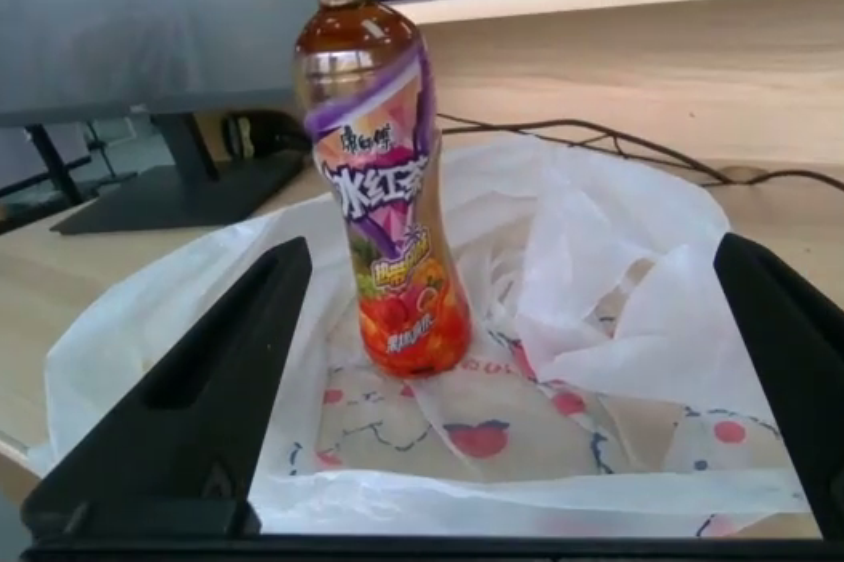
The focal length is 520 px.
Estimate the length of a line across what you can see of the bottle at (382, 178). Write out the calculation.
Real size ≈ 5.1 cm
Endpoints: (331, 188), (438, 169)
Size in pixels = sqrt((438 - 331)^2 + (188 - 169)^2) = 109 px
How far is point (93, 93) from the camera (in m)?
0.551
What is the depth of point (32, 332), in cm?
40.1
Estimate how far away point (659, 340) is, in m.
0.252
